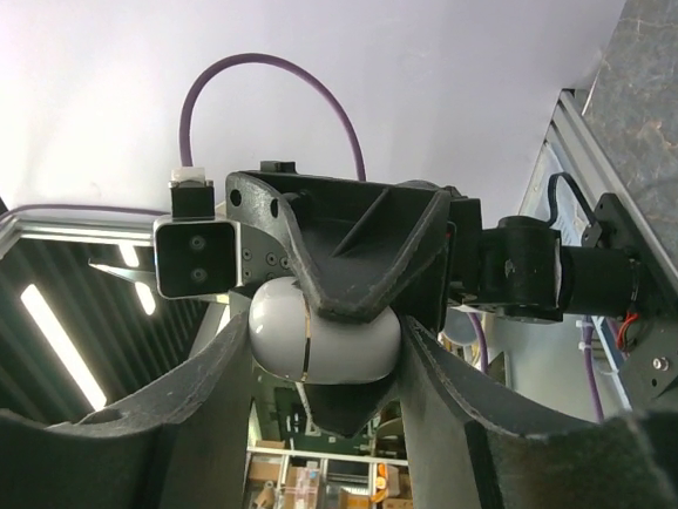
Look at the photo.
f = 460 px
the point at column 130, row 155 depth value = 0.741 metres.
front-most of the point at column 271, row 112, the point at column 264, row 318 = The point at column 264, row 318.
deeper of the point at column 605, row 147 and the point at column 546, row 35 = The point at column 546, row 35.
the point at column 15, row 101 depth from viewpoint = 0.690 metres.
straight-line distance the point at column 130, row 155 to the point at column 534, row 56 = 0.615 metres.
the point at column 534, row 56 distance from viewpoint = 0.586 metres.
